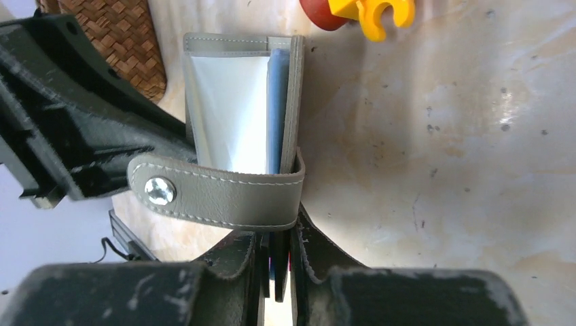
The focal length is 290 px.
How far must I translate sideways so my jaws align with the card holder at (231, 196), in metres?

0.013 metres left.

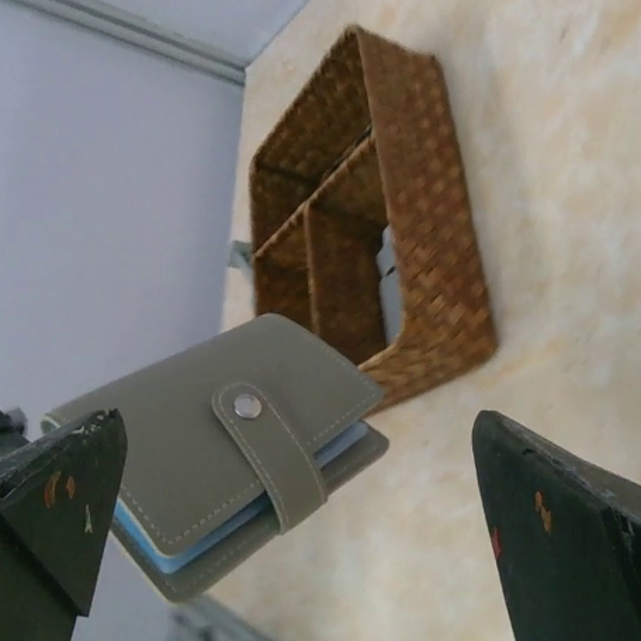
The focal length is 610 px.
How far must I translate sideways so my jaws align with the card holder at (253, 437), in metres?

0.015 metres left.

